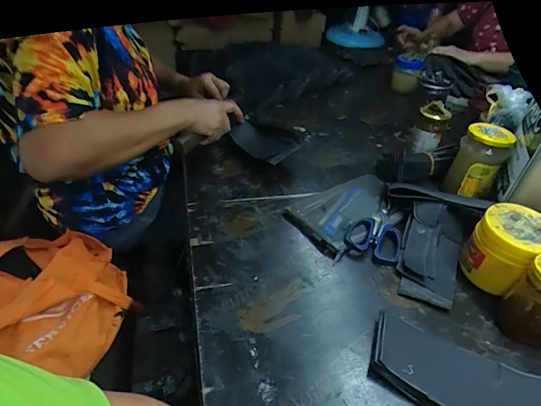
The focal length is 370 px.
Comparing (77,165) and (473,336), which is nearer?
(473,336)

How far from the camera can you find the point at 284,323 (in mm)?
449

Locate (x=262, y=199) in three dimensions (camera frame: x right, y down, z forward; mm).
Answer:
(-15, -6, 626)

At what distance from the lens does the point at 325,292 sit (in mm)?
488

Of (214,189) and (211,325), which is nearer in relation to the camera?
(211,325)

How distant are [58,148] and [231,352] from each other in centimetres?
37.1

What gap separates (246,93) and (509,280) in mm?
556

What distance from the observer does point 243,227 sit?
1.902 feet

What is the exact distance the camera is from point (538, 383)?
0.385 m

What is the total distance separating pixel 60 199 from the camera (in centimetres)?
73.6

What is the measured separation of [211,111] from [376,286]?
0.420 m

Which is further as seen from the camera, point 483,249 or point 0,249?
point 0,249

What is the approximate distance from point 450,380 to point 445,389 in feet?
0.041

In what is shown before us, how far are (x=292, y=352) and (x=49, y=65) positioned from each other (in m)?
0.527

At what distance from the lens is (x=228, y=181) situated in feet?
2.216

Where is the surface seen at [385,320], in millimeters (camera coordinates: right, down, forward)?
(135, 139, 433)

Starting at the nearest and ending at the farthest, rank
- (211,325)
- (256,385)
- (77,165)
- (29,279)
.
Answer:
(256,385) → (211,325) → (77,165) → (29,279)

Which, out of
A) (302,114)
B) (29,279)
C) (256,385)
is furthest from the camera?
(302,114)

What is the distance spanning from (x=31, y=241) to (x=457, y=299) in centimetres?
77.5

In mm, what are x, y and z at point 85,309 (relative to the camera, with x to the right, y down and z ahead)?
(-310, 180, 614)

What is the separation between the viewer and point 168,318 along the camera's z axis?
1.267m

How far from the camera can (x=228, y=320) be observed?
447 millimetres

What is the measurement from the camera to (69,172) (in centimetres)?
54.3
